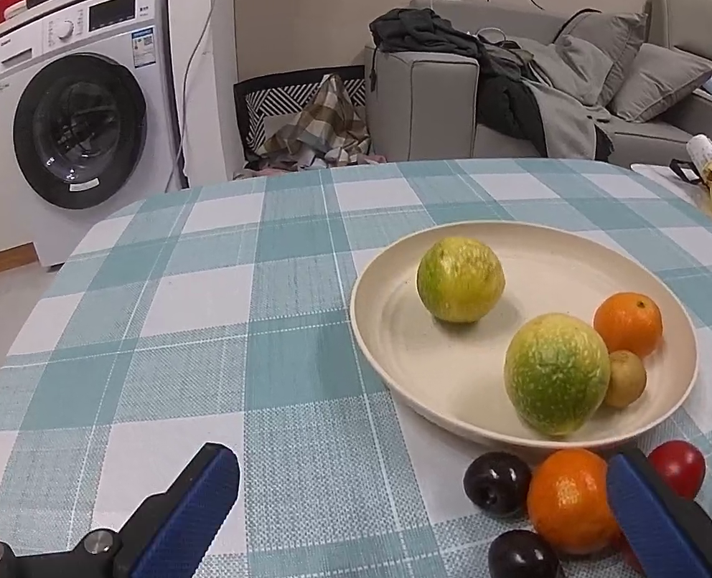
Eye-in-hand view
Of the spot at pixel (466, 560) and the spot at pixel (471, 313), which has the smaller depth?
The spot at pixel (466, 560)

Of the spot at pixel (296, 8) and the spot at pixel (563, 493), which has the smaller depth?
The spot at pixel (563, 493)

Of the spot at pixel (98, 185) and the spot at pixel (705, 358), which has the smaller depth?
The spot at pixel (705, 358)

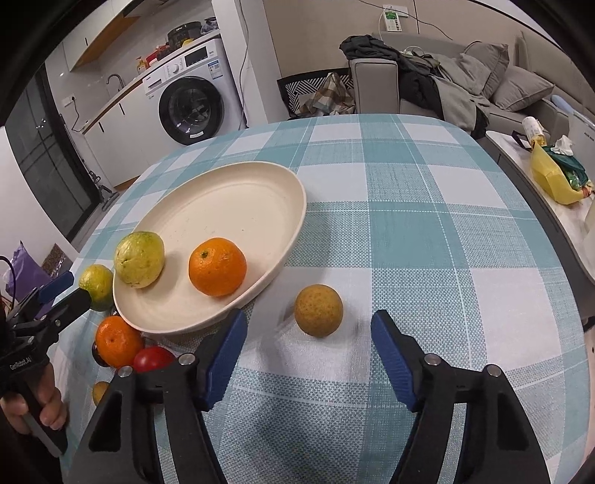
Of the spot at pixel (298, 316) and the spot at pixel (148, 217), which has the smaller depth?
The spot at pixel (298, 316)

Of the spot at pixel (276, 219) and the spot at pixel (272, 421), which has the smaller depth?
The spot at pixel (272, 421)

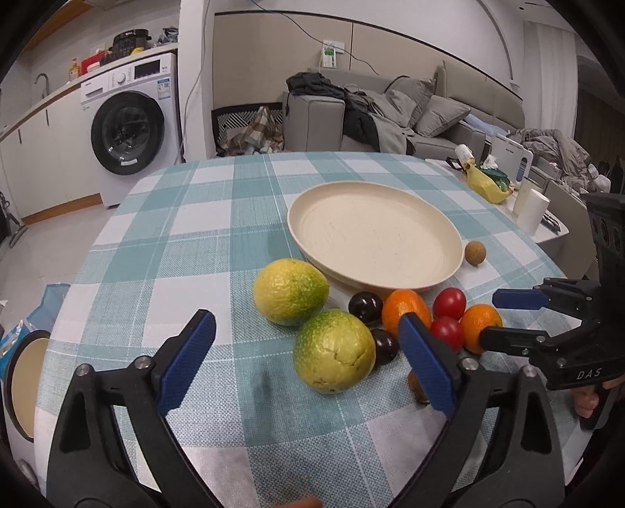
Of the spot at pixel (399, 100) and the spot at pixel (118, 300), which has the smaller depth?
The spot at pixel (118, 300)

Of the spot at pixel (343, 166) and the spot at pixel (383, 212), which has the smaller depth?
The spot at pixel (383, 212)

